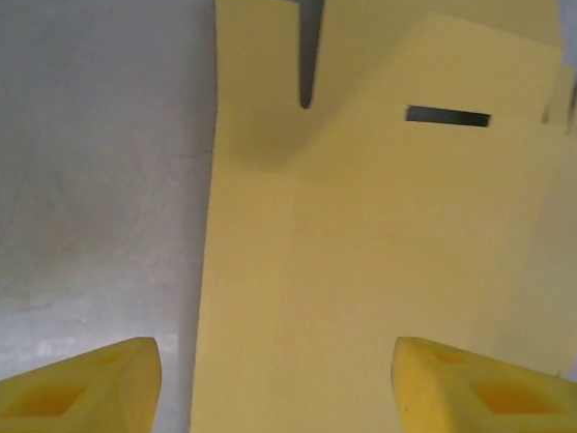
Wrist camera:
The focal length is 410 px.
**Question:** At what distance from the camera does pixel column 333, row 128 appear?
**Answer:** 12.4 centimeters

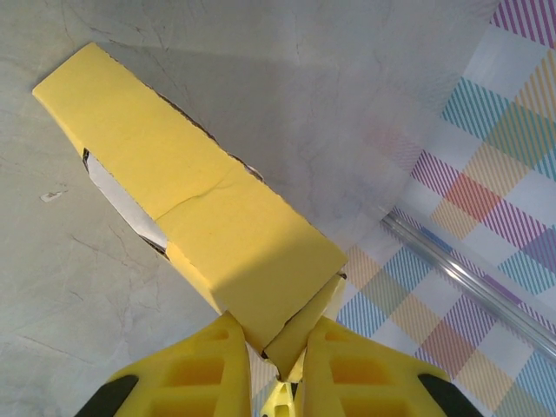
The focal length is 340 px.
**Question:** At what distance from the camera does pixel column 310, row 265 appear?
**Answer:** 9.0 centimeters

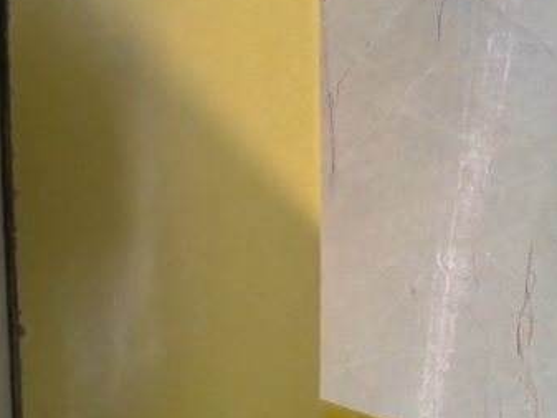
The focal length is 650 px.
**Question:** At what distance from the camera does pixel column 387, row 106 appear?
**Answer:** 19.7 centimeters

